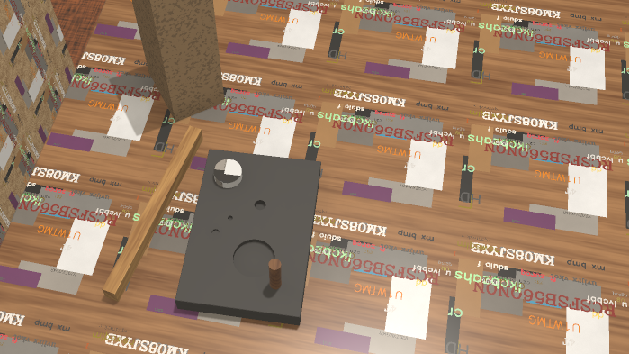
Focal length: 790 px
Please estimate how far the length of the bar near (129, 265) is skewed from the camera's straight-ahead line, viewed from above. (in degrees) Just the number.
17
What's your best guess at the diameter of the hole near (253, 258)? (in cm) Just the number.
4.6
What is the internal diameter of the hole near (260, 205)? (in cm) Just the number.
1.3
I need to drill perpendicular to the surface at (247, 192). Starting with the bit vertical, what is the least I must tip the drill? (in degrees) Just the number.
0
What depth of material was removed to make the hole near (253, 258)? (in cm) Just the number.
0.7
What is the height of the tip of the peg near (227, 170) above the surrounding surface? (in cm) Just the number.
1.1
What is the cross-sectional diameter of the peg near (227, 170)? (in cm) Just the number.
3.3
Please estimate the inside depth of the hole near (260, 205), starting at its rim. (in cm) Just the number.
0.8
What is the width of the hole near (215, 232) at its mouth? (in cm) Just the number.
0.8
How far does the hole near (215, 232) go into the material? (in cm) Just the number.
0.3
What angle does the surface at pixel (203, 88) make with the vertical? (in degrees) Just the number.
0
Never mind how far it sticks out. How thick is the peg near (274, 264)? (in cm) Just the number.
1.3
